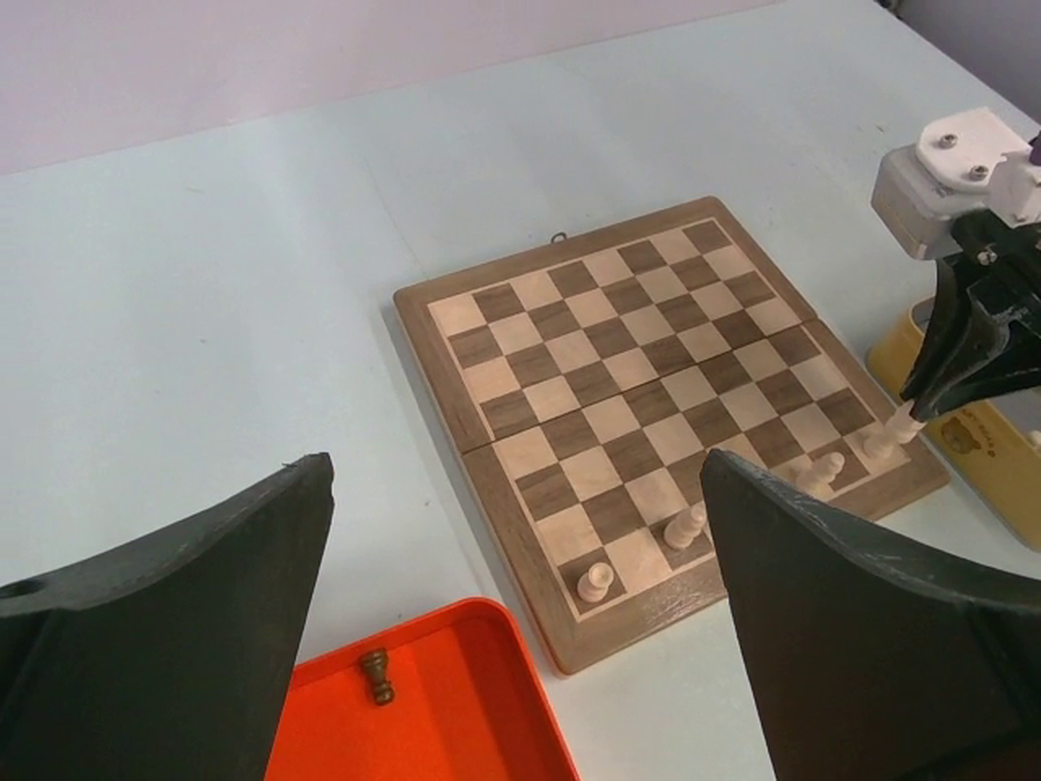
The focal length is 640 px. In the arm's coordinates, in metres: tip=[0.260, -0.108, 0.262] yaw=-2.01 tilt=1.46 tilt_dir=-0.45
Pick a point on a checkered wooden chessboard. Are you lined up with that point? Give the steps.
Checkered wooden chessboard: at (591, 362)
Going straight down, the gripper lands at: (504, 668)
Offset right in the image ≈ 0.058 m
Offset up in the image ≈ 0.194 m
Image right, in the arm's axes = (cos(yaw), sin(yaw)) = (cos(-2.01), sin(-2.01)) = (-0.425, -0.905)
Image up, in the arm's axes = (-sin(yaw), cos(yaw)) = (0.905, -0.425)
Move = offset right · image right + offset up · image up = 0.058 · (-0.425, -0.905) + 0.194 · (0.905, -0.425) = (0.151, -0.135) m
Target = tip + move = (0.260, -0.108) + (0.151, -0.135) = (0.411, -0.243) m
Length of the move = √(0.151² + (-0.135)²) = 0.203 m
Lined up (within 0.02 m)? 0.203 ≥ 0.02, so no
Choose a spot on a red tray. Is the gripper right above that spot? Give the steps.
Red tray: at (467, 715)
Going straight down, the gripper lands at: (504, 668)
Offset right in the image ≈ -0.020 m
Offset up in the image ≈ -0.024 m
Image right, in the arm's axes = (cos(yaw), sin(yaw)) = (cos(-2.01), sin(-2.01)) = (-0.425, -0.905)
Image up, in the arm's axes = (-sin(yaw), cos(yaw)) = (0.905, -0.425)
Move = offset right · image right + offset up · image up = -0.020 · (-0.425, -0.905) + (-0.024) · (0.905, -0.425) = (-0.013, 0.028) m
Target = tip + move = (0.260, -0.108) + (-0.013, 0.028) = (0.247, -0.080) m
Length of the move = √((-0.013)² + 0.028²) = 0.031 m
Lined up (within 0.02 m)? 0.031 ≥ 0.02, so no
